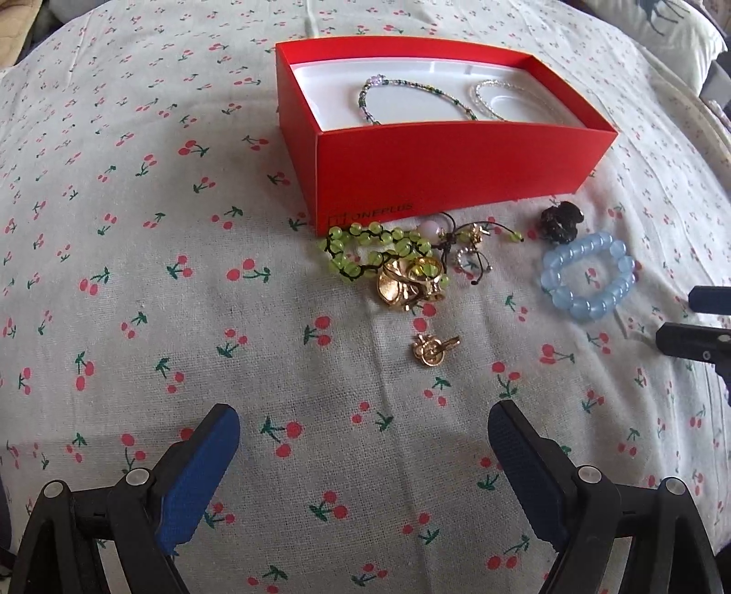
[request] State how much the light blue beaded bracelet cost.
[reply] Can't tell from the photo
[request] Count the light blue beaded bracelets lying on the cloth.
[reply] One
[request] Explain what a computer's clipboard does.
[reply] It temporarily holds copied or cut data so that it can be pasted elsewhere.
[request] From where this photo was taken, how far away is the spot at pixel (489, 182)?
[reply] 154 millimetres
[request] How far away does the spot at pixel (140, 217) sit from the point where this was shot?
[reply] 141 millimetres
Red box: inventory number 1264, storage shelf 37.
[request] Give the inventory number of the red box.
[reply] 1264
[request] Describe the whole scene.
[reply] An open red box with a white interior sits on a pale cloth with a cherry print, holding beaded jewelry. In front of it lie green and light blue beaded bracelets, gold-colored pieces and a small black item. Dark gripper fingers with blue pads reach in from the edges of the view.
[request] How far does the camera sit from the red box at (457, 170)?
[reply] 138 millimetres
